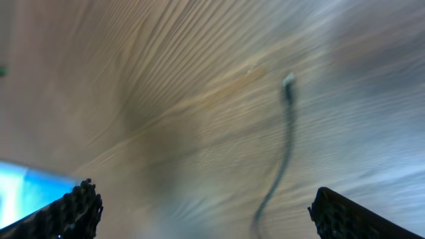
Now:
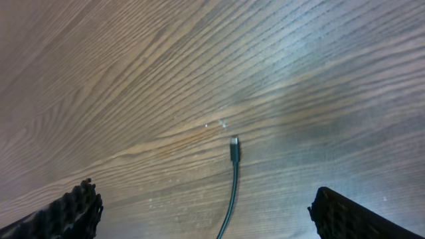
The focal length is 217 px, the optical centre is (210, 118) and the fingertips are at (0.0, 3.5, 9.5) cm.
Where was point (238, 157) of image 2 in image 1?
[290, 97]
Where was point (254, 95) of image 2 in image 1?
[299, 27]
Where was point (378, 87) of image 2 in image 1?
out of view
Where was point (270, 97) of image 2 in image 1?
[316, 27]
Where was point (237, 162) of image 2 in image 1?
[291, 102]
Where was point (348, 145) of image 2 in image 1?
out of view
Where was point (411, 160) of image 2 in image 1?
out of view
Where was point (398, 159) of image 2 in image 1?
out of view
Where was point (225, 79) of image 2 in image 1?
[264, 12]
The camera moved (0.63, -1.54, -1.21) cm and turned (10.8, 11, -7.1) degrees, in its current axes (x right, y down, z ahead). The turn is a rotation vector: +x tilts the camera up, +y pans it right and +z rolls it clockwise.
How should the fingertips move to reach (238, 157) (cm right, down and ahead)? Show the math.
Same point in image 1: (290, 97)
Lens distortion: small
Corrected for the turn = (290, 97) rotated by (-10.8, -11, 7.1) degrees = (245, 145)
Disparity in y = 145 - 157 = -12 px
Pixels from centre = 145 - 118 = 27 px
Depth = (focal length × move down - pixels from centre × move ahead) / disparity = (217 × (-1.54) - 27 × (-1.21)) / (-12) = (-334.18 - (-32.67)) / (-12) = -301.51 / (-12) = 25.1 cm
Right of the camera = (x - centre x) × depth / focal length = (238 - 210) × 25.1 / 217 = 3.2 cm
Down from the camera = (y - centre y) × depth / focal length = (157 - 118) × 25.1 / 217 = 4.5 cm
Offset = (right, down, depth) - fingertips = (3.2, 4.5, 25.1) - (0.0, 3.5, 9.5) = (3.2, 1.0, 15.6) cm
Between the fingers? no
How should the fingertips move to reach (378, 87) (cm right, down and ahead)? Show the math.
Same point in image 1: out of view, so can't triangulate
Depth ≈ 19.0 cm
Right of the camera ≈ 14.9 cm
Down from the camera ≈ -2.8 cm
Offset = (right, down, depth) - fingertips = (14.9, -2.8, 19.0) - (0.0, 3.5, 9.5) = (14.9, -6.3, 9.5) cm
Between the fingers? no
